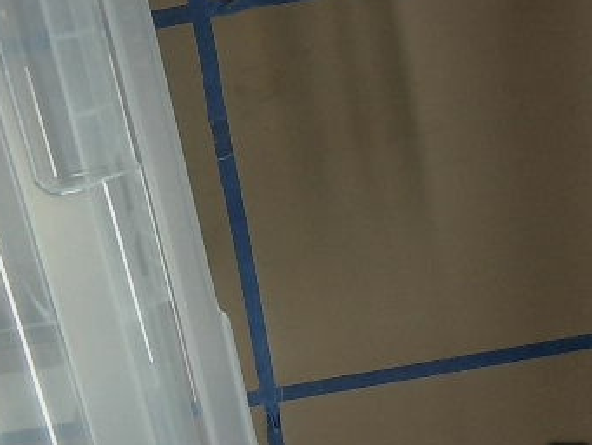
**Camera-wise, the spot at (x=171, y=33) or the spot at (x=474, y=334), which is closer?
A. the spot at (x=474, y=334)
B. the spot at (x=171, y=33)**
B

**How far does the spot at (x=408, y=202) lie from the point of view of this shot?
A. 76.8 centimetres
B. 48.1 centimetres**
B

**What is the depth value of the spot at (x=197, y=150)?
A. 24.5 centimetres
B. 45.9 centimetres
C. 13.1 centimetres**
B

